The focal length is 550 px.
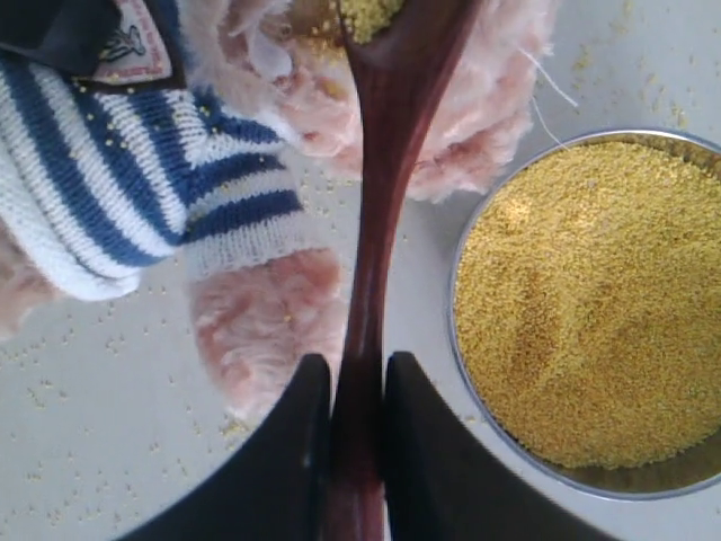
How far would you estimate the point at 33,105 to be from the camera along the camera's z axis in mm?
154

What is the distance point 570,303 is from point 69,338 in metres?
0.241

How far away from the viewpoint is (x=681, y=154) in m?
0.226

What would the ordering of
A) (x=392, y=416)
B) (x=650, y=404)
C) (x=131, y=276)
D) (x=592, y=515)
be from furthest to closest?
(x=592, y=515), (x=650, y=404), (x=131, y=276), (x=392, y=416)

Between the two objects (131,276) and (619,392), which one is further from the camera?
(619,392)

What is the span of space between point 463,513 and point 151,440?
0.820ft

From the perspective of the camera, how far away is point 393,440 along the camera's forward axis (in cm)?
9.8

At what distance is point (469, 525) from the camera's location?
62 millimetres

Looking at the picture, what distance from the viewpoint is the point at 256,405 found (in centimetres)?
15.9

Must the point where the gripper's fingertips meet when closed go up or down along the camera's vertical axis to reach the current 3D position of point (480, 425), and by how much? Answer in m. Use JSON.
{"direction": "down", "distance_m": 0.056}

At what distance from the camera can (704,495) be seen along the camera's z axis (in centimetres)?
26.9

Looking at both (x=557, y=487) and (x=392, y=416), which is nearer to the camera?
(x=392, y=416)

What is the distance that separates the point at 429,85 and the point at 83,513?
0.277 metres

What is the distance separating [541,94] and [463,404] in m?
0.160

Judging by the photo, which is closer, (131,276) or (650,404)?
(131,276)

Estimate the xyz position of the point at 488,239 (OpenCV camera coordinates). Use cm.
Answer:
(5.4, -0.3, 22.9)

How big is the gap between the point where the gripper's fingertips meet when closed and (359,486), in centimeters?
2.2

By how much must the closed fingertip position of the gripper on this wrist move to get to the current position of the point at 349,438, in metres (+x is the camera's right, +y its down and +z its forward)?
(-0.001, 0.003, -0.018)

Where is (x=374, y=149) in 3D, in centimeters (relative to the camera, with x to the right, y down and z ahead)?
(0.3, -1.9, 10.8)

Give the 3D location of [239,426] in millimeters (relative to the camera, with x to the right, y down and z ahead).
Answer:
(-59, 90, 277)

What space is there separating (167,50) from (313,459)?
12.4cm

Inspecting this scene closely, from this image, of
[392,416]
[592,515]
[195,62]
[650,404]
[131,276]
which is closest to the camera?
[392,416]

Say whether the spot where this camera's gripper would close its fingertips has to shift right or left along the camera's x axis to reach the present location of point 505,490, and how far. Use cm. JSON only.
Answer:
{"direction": "right", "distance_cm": 1.9}

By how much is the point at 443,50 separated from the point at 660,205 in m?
0.165

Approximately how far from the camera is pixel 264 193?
0.572 feet

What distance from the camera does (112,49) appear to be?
15.8cm

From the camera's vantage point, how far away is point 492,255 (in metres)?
0.231
